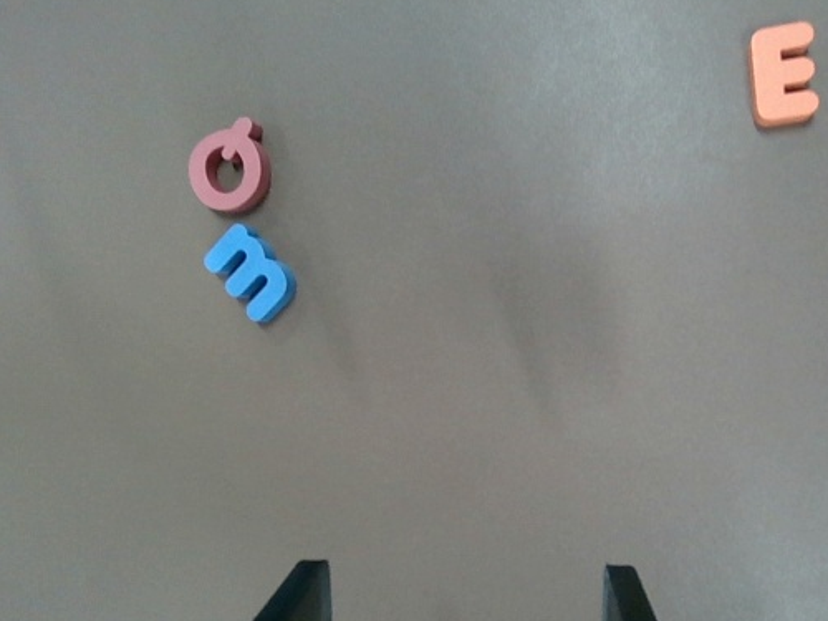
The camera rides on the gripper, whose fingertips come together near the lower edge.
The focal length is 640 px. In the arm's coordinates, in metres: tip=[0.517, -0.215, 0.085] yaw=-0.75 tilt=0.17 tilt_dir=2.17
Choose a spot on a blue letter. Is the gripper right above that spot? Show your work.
Blue letter: pixel (242, 259)
Where the gripper would land: (519, 511)
Offset right in the picture ≈ -0.114 m
Offset up in the picture ≈ 0.104 m
Picture right, in the arm's axes = (cos(yaw), sin(yaw)) = (cos(-0.75), sin(-0.75)) = (0.732, -0.682)
Picture up, in the arm's axes = (-sin(yaw), cos(yaw)) = (0.682, 0.732)
Move = offset right × picture right + offset up × picture up = -0.114 × (0.732, -0.682) + 0.104 × (0.682, 0.732) = (-0.013, 0.154) m
New position = tip + move = (0.517, -0.215) + (-0.013, 0.154) = (0.504, -0.061) m
Distance to move = √((-0.013)² + 0.154²) = 0.155 m
Lined up (within 0.02 m)? 0.155 ≥ 0.02, so no
